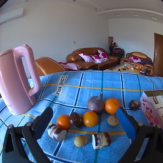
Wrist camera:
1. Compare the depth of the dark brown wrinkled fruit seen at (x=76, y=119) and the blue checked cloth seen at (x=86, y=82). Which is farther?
The blue checked cloth.
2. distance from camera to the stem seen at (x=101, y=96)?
186 mm.
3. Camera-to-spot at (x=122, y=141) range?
108 mm.
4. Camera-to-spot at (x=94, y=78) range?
291 mm.
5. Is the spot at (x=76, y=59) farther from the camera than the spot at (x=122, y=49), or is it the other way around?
The spot at (x=122, y=49).
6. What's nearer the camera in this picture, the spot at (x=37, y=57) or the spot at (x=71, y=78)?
The spot at (x=71, y=78).
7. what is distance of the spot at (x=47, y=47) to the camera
1894 mm.
